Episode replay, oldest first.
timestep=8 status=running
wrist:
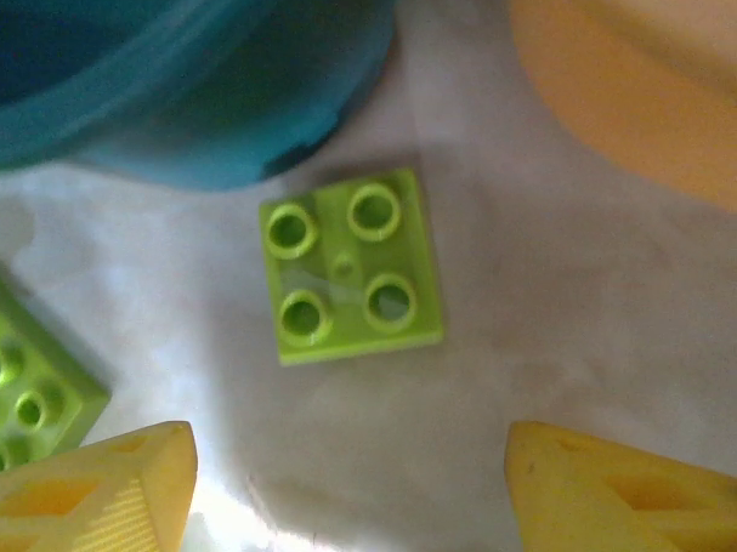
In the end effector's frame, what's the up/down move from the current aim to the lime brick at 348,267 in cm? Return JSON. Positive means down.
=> {"down_cm": -3.5}
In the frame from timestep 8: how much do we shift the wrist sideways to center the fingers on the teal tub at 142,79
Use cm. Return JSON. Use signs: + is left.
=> {"left_cm": 2.2}
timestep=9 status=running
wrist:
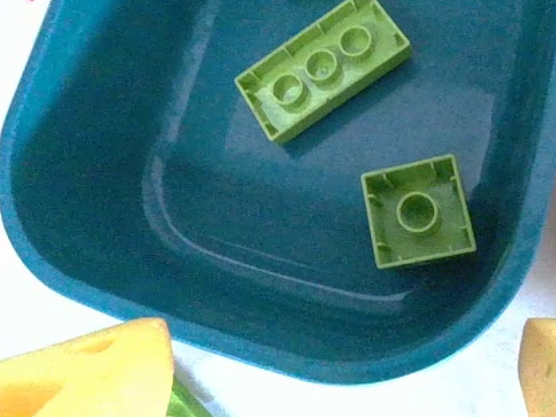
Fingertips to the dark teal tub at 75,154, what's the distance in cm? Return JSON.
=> {"result_cm": 13.7}
